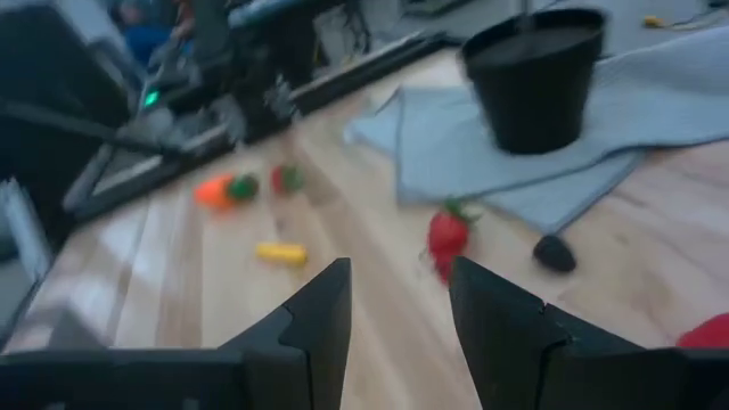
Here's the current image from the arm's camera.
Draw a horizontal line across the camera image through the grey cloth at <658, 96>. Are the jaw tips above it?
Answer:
No.
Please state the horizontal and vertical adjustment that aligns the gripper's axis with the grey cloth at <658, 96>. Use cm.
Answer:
Right: 26.6 cm, up: 3.2 cm.
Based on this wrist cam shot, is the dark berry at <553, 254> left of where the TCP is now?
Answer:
No.
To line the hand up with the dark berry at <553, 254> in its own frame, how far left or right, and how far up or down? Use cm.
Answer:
Right: 11.1 cm, down: 5.8 cm.
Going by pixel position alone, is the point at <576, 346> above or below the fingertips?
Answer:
Below.
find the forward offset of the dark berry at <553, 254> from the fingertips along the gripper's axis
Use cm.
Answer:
11.8 cm.
